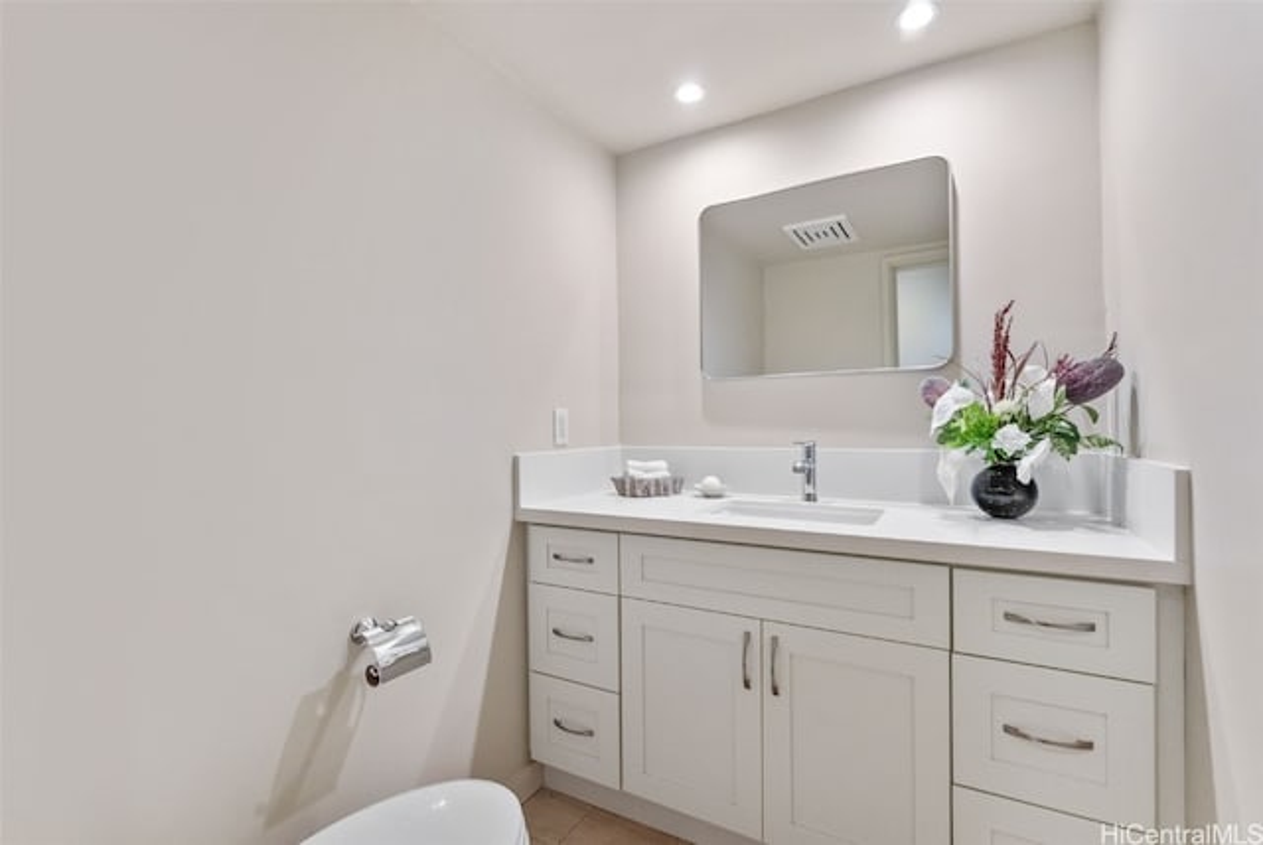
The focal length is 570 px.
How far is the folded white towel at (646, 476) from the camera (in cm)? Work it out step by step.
Edges: (627, 474), (671, 474)
True span ≈ 14.9 cm
Span in pixels = 671 - 627 = 44 px
Depth = focal length · true span / span in pixels = 570 · 14.9 / 44 = 193.0 cm
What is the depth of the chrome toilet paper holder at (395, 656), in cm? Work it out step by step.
Edges: (364, 671), (430, 644)
True span ≈ 15.6 cm
Span in pixels = √((430 - 364)² + (671 - 644)²) = 71 px
Depth = focal length · true span / span in pixels = 570 · 15.6 / 71 = 125.2 cm
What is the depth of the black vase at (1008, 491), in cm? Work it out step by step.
Edges: (970, 490), (1038, 490)
True span ≈ 16.9 cm
Span in pixels = 1038 - 970 = 68 px
Depth = focal length · true span / span in pixels = 570 · 16.9 / 68 = 141.7 cm
